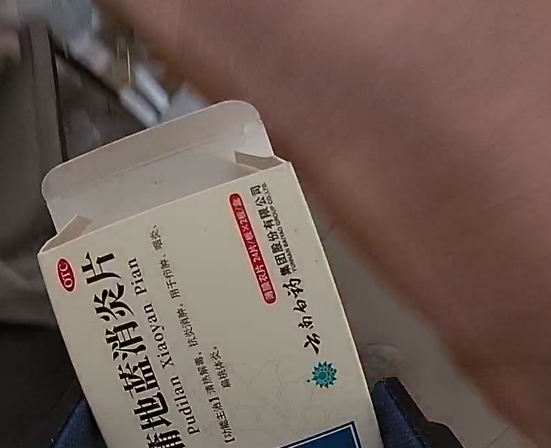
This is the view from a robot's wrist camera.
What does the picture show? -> An open, cream-coloured medicine box with Chinese text is seen close up, with a large blurry brownish shape at the upper right and a blurred background.
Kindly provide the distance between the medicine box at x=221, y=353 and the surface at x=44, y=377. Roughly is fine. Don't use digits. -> Seventy centimetres.
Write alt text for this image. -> Open box of Pudilan Xiaoyan Pian tablets, tilted in a close-up view.
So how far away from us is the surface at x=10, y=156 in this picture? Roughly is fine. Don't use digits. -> Forty-five centimetres.
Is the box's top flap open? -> Yes, it's open.
